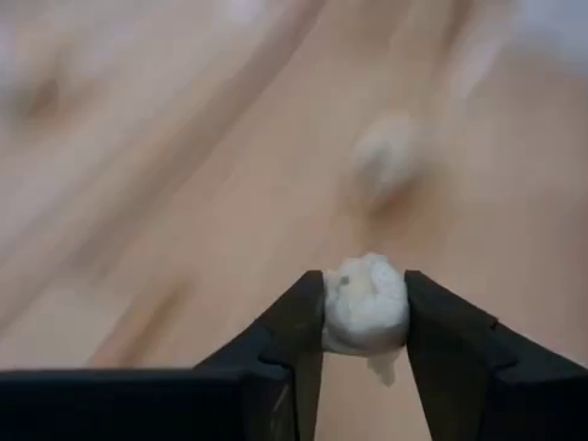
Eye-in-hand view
Checking: how far is the spot at pixel x=546, y=128 from my camera right now?
A) 28 cm B) 18 cm C) 44 cm D) 68 cm
A)
Checking: how far is the spot at pixel x=447, y=105 from my camera right now?
A) 29 cm B) 14 cm
A)
For this photo, is the spot at pixel x=337, y=148 or the spot at pixel x=542, y=50 closer to the camera?
A) the spot at pixel x=337, y=148 B) the spot at pixel x=542, y=50
A)
Checking: how far is the spot at pixel x=513, y=53 from my camera right now?
A) 34 cm B) 62 cm
A)
